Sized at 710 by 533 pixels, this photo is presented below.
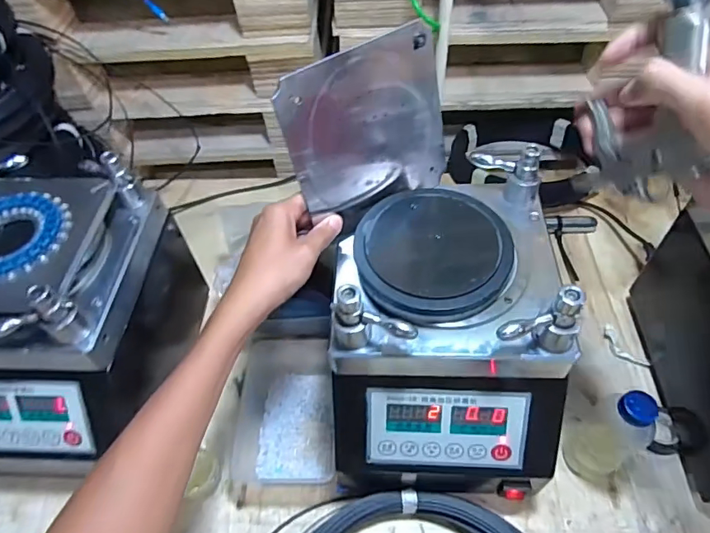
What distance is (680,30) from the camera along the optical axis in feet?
0.916

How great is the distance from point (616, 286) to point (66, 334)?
0.718 m

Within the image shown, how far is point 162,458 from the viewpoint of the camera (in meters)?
0.333

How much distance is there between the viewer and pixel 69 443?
19.76 inches

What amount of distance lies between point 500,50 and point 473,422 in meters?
0.739

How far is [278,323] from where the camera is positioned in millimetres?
673

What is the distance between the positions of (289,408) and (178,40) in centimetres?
66.2

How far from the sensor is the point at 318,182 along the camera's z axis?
0.455 metres

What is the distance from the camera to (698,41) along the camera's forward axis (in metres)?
0.277

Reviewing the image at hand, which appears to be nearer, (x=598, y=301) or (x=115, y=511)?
(x=115, y=511)

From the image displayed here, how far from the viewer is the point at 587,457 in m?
0.570

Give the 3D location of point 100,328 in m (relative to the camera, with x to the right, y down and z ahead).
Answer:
(-0.245, 0.060, 0.460)

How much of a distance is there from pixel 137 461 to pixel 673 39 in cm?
43.0

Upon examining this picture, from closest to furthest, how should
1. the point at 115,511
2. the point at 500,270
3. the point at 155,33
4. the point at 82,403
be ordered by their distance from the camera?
the point at 115,511
the point at 500,270
the point at 82,403
the point at 155,33

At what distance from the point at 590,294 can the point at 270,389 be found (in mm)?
492

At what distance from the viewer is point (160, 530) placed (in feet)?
1.060

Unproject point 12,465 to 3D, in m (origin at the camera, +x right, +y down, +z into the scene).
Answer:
(-0.440, 0.256, 0.616)

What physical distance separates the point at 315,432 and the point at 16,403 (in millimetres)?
325

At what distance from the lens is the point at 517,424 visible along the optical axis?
17.94 inches

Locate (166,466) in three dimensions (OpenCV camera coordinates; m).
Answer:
(-0.131, 0.140, 0.335)

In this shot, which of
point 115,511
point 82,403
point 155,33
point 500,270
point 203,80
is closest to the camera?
point 115,511

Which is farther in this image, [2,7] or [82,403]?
[2,7]

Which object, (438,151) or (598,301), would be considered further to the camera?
(598,301)
